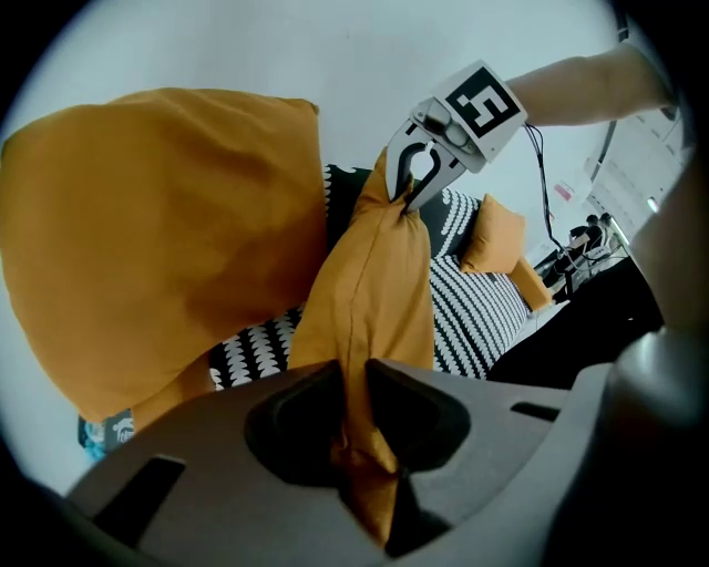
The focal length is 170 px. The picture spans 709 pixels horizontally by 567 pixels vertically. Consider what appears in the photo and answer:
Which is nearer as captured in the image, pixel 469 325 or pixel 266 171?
pixel 266 171

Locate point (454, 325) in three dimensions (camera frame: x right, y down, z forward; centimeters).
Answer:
(37.3, 16.5, 54.1)

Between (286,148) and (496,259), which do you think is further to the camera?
(496,259)

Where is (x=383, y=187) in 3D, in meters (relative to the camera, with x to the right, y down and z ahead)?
(0.047, -0.134, 0.224)

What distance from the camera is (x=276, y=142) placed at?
16.6cm

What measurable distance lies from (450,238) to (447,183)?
0.641 meters

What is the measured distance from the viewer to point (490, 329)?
57.4cm

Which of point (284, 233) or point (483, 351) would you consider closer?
point (284, 233)

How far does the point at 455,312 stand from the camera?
1.897ft

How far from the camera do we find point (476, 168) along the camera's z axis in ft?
0.512

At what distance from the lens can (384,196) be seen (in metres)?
0.224

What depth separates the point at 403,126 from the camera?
16.3 centimetres

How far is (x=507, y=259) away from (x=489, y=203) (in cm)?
40.5

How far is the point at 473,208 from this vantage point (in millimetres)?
666

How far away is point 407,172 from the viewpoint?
0.677ft

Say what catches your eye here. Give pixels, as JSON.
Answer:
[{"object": "small orange cushion", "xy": [370, 288]}]

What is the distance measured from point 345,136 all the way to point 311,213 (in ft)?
0.756

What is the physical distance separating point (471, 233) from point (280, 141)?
943 mm
